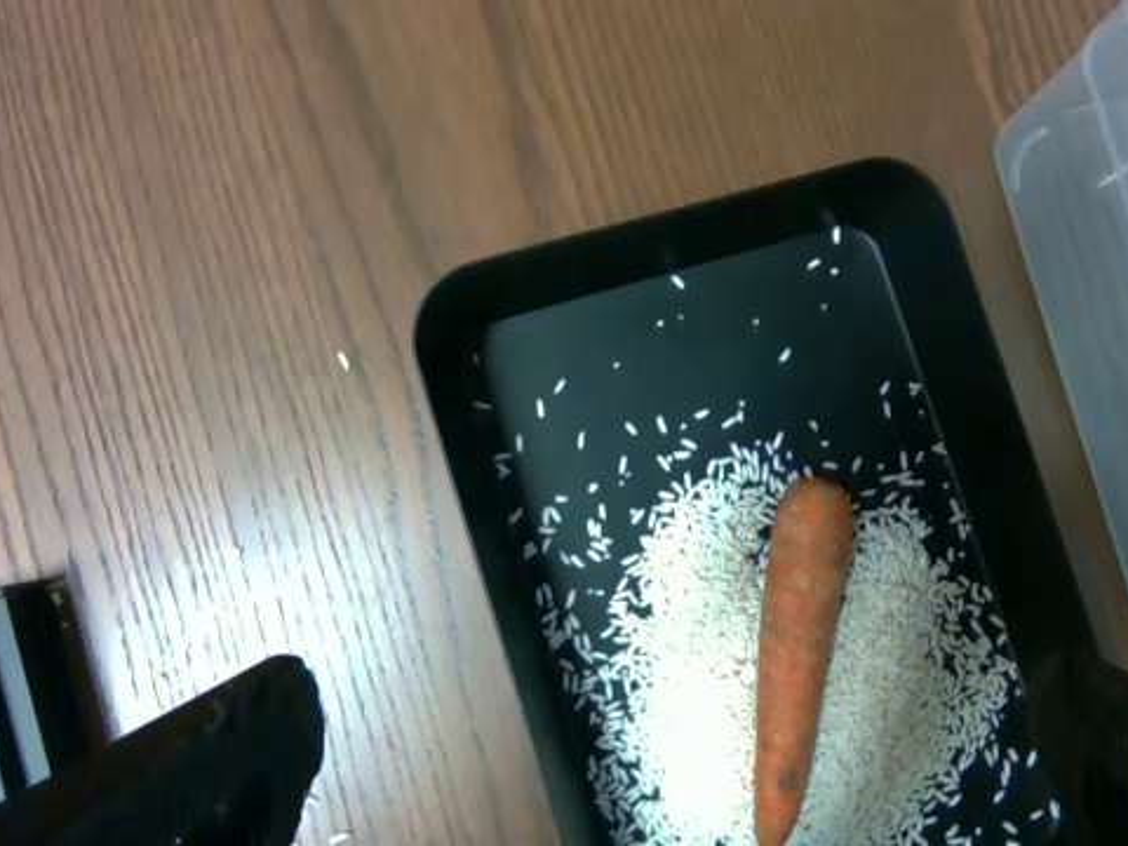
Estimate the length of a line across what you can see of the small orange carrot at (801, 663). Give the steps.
Real span ~ 2.4 cm
Endpoints: (757, 658), (827, 667)
Apparent span = sqrt((827 - 757)**2 + (667 - 658)**2) = 71 px
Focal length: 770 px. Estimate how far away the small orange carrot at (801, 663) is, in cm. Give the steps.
Depth = focal length * real span / apparent span = 770 * 2.4 / 71 = 26.0 cm
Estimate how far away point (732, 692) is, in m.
0.27
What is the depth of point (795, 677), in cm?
25.9
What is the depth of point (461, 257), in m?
0.28
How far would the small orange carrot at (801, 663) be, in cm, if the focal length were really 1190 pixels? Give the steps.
Depth = focal length * real span / apparent span = 1190 * 2.4 / 71 = 40.2 cm
